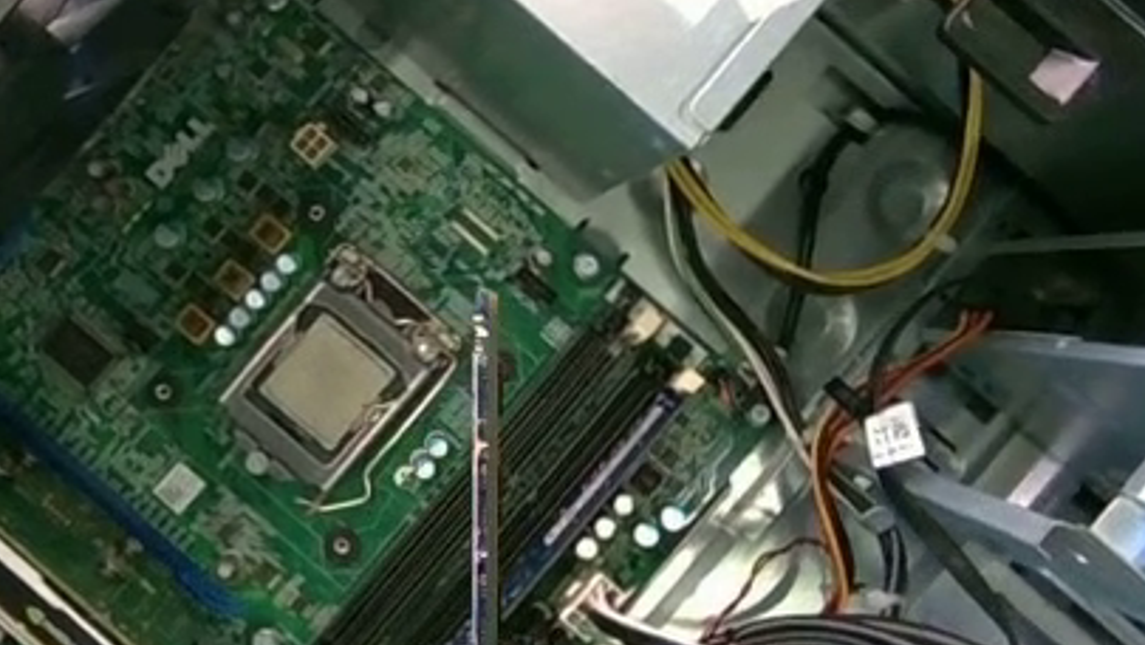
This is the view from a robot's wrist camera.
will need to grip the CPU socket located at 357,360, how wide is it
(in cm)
I'd put it at 6.6 cm.
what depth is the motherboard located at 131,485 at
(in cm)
Depth: 35.5 cm.
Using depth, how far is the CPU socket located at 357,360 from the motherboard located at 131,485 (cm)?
Around 8.2 cm, point to point.
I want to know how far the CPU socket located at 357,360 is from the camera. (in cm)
Estimated at 35.1 cm.
